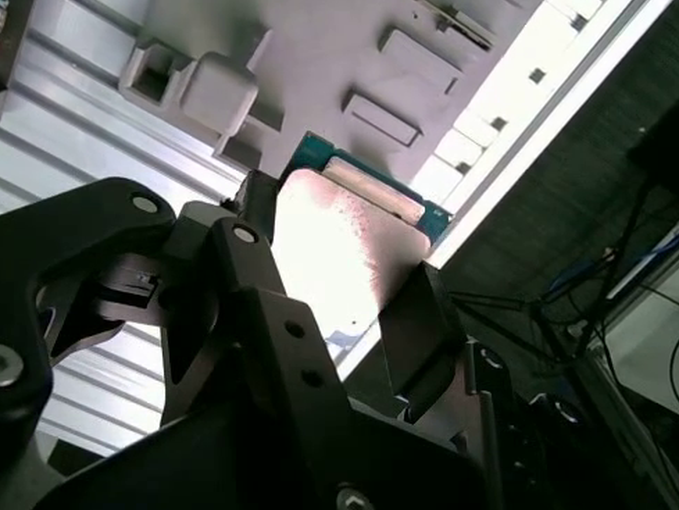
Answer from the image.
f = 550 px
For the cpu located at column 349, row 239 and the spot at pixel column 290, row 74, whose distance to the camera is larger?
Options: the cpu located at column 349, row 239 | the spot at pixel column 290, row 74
the spot at pixel column 290, row 74
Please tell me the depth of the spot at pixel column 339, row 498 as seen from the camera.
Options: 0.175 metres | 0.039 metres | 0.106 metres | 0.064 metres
0.064 metres
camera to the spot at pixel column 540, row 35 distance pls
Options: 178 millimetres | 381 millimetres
381 millimetres
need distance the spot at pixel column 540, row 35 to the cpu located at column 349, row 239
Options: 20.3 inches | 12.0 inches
12.0 inches
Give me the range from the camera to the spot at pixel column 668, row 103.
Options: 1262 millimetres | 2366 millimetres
1262 millimetres
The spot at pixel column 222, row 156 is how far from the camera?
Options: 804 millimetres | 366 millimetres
366 millimetres
